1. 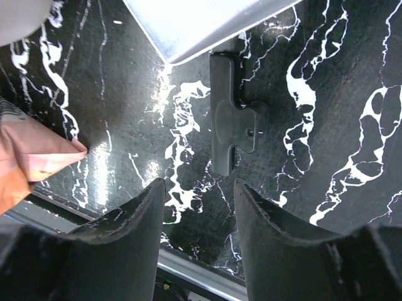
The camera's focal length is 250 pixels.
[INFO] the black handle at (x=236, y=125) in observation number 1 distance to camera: 19cm
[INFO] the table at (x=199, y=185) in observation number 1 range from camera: 24cm
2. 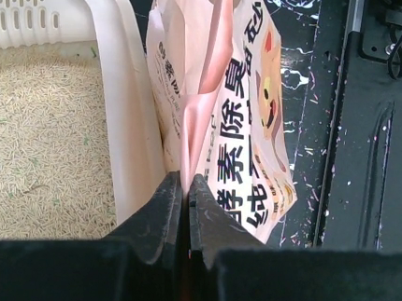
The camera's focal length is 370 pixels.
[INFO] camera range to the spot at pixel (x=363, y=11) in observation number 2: 44cm
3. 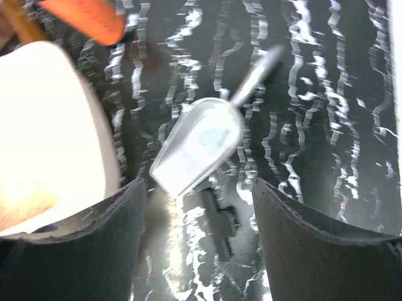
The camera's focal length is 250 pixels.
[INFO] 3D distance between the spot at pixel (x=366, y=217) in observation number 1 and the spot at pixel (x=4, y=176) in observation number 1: 33cm
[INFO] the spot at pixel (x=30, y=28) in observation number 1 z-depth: 19cm
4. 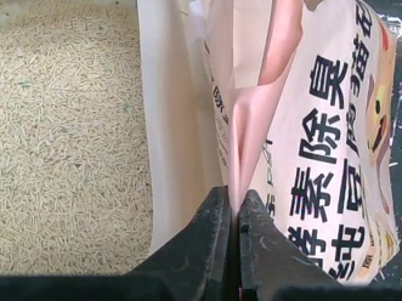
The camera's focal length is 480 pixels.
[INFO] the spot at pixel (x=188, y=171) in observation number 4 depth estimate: 29cm
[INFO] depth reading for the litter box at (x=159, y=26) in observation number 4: 30cm
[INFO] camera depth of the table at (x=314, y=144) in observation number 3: 31cm
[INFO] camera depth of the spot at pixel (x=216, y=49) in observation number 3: 36cm
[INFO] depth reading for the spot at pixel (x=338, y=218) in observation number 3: 30cm
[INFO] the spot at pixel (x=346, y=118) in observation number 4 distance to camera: 22cm
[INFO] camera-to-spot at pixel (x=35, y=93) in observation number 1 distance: 26cm
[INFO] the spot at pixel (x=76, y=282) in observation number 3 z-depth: 7cm
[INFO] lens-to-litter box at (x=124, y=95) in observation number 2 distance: 28cm
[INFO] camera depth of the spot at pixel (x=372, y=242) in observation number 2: 41cm
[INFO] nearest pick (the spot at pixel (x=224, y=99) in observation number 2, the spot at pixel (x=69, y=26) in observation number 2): the spot at pixel (x=224, y=99) in observation number 2
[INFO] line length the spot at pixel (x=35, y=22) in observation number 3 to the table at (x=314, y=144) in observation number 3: 53cm
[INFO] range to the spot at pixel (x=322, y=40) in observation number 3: 31cm
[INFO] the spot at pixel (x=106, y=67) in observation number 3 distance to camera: 41cm
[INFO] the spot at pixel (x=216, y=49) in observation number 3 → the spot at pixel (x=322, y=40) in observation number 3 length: 14cm
